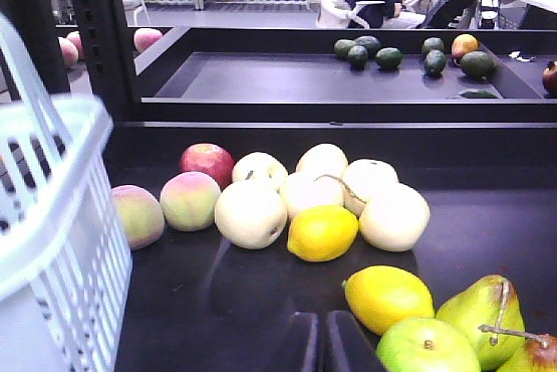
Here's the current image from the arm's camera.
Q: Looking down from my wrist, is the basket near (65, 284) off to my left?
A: yes
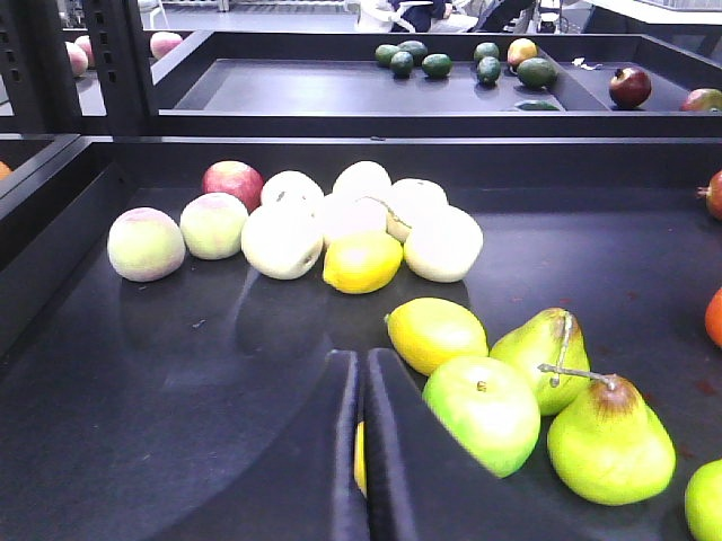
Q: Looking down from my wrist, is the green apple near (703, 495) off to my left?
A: no
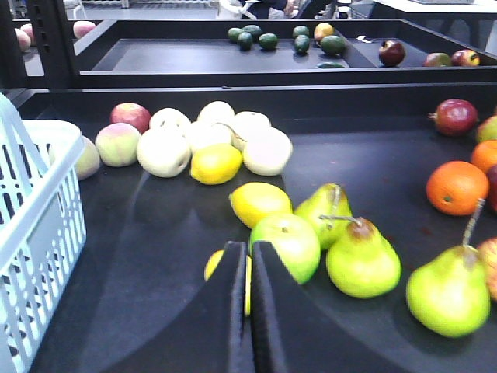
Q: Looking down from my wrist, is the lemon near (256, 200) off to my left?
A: no
